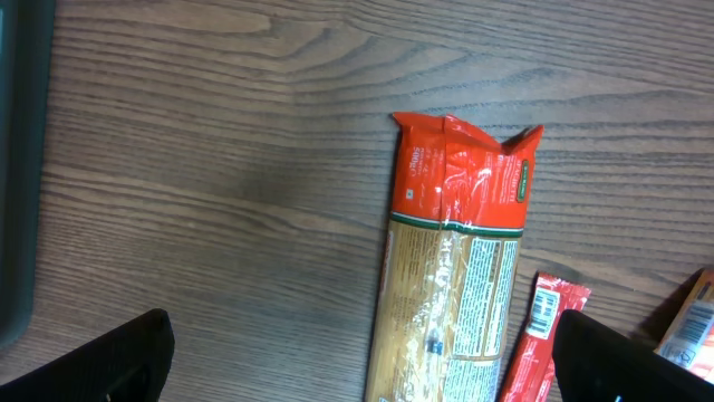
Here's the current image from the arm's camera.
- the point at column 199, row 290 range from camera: 26 cm.
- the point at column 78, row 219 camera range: 25 cm.
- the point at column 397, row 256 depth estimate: 22 cm.
